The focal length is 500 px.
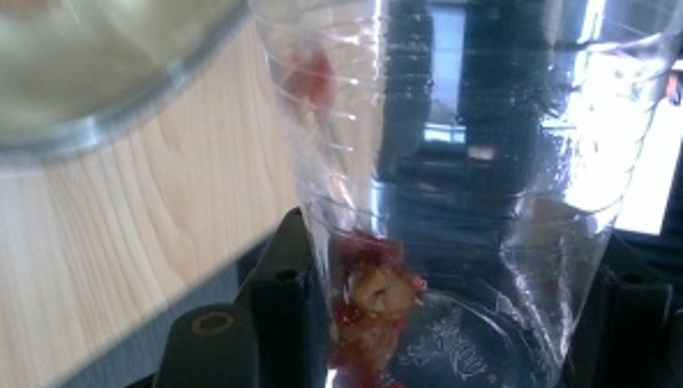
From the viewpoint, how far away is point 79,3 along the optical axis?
0.12 m

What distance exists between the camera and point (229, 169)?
0.35 metres

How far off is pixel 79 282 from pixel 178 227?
7.0cm

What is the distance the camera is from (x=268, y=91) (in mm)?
383

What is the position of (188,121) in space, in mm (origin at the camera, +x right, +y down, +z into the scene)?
(-90, -43, 309)

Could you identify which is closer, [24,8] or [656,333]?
[656,333]

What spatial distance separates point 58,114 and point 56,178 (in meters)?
0.16

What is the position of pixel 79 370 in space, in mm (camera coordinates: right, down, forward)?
(-134, 91, 266)

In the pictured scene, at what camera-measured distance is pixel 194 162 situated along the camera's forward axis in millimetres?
320

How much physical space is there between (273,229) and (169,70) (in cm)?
30.8

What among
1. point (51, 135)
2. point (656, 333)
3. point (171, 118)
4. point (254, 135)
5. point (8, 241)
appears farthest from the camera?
point (254, 135)

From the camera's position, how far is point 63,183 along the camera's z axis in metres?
0.24

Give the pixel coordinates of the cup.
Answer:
(451,172)

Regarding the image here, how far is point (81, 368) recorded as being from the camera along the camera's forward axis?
0.27 m

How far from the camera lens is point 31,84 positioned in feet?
0.34

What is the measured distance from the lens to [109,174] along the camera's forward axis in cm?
26.4

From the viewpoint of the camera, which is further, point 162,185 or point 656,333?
point 162,185

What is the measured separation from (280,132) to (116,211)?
16.1 cm
